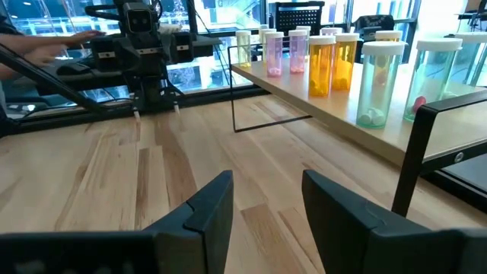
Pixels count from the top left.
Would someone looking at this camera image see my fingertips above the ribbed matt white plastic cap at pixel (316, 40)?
no
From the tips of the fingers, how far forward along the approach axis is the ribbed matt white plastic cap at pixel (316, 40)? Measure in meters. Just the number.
0.164
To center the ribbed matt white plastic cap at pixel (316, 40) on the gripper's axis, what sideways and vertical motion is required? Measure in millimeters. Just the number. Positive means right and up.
(+56, +60)
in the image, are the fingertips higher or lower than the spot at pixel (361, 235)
higher
